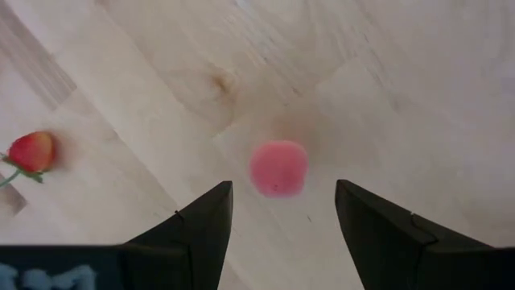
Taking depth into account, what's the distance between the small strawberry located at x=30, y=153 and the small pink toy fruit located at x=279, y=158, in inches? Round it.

distance from the small strawberry located at x=30, y=153 to the small pink toy fruit located at x=279, y=158 is roughly 6 in

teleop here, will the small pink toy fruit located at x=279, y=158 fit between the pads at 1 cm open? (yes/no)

no

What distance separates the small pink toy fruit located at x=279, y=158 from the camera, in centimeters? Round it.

The small pink toy fruit located at x=279, y=158 has a depth from the camera of 14 cm.

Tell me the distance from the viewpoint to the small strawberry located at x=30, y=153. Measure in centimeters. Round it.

In camera coordinates, the small strawberry located at x=30, y=153 has a depth of 16 cm.

